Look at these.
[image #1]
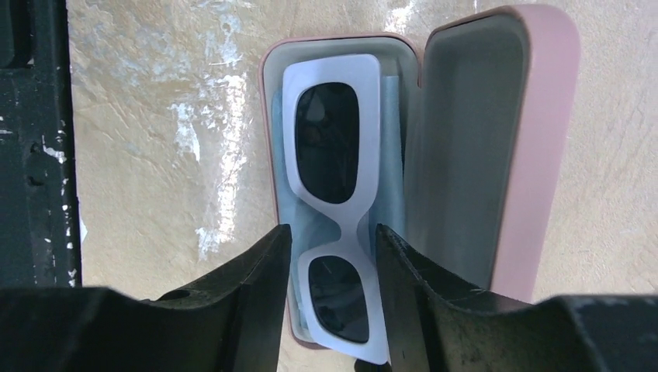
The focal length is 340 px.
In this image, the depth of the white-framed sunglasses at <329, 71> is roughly 13.3 cm.
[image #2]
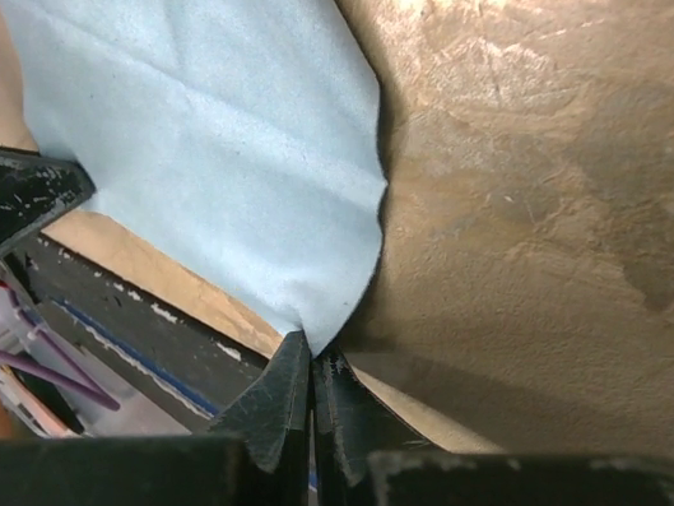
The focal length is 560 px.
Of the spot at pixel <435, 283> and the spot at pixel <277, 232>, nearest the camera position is the spot at pixel <435, 283>.
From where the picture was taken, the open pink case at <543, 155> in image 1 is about 8.2 cm away.
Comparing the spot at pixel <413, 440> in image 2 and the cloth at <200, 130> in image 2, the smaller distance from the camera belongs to the spot at pixel <413, 440> in image 2.
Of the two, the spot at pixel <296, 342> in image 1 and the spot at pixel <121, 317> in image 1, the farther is the spot at pixel <296, 342> in image 1.
